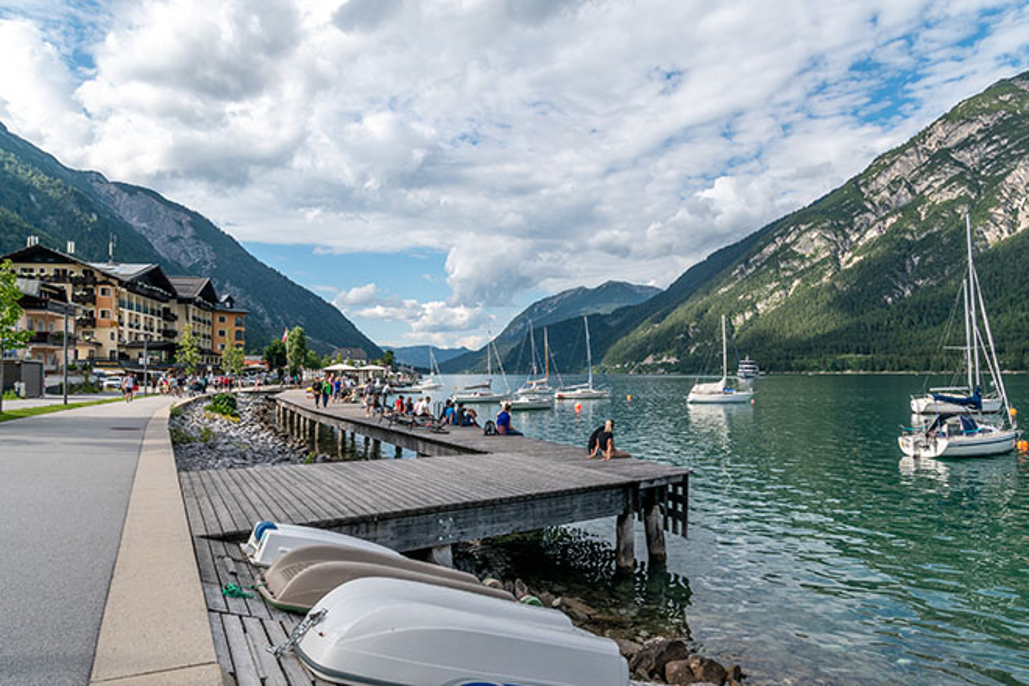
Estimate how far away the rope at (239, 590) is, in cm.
656.6
